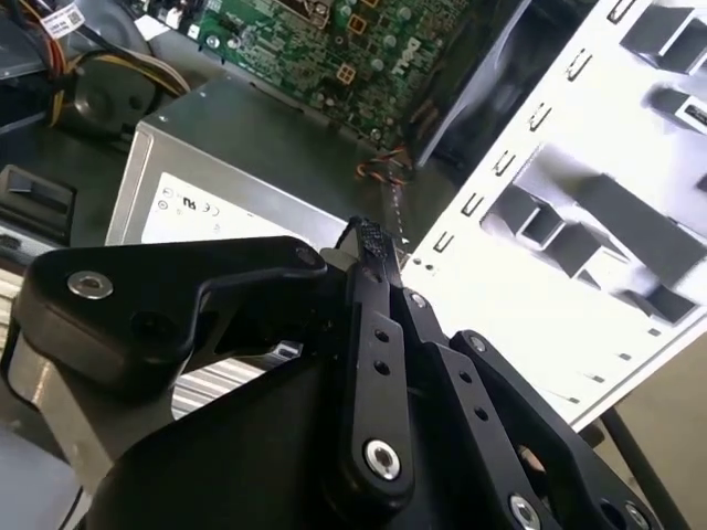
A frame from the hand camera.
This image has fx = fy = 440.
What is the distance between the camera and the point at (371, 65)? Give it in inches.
12.0 inches.

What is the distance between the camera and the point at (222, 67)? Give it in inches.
12.6 inches.

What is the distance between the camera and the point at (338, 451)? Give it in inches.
2.4 inches.

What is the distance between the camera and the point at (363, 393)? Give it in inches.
2.9 inches.

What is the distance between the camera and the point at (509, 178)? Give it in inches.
7.5 inches.

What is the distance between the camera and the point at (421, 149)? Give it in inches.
8.0 inches.

